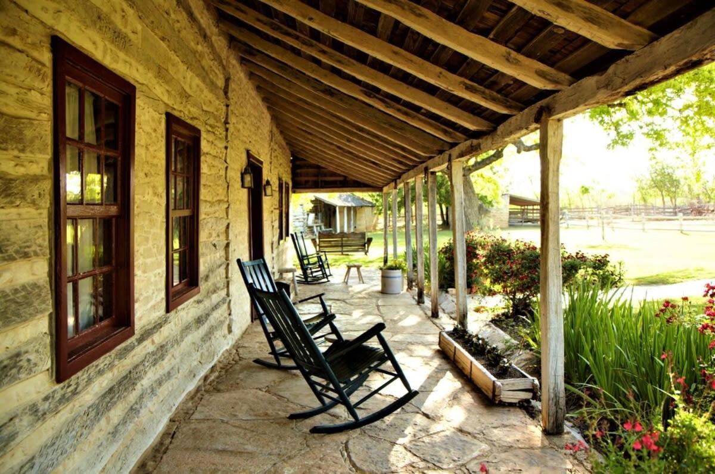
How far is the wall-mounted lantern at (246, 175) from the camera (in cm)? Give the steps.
Edges: (247, 164), (248, 189)
Real span ≈ 28.9 cm
Apparent span = √((248 − 247)² + (189 − 164)²) = 25 px
Focal length ≈ 450 px
Distance from the camera = focal length × real span ÷ apparent span = 450 × 28.9 ÷ 25 = 520.2 cm
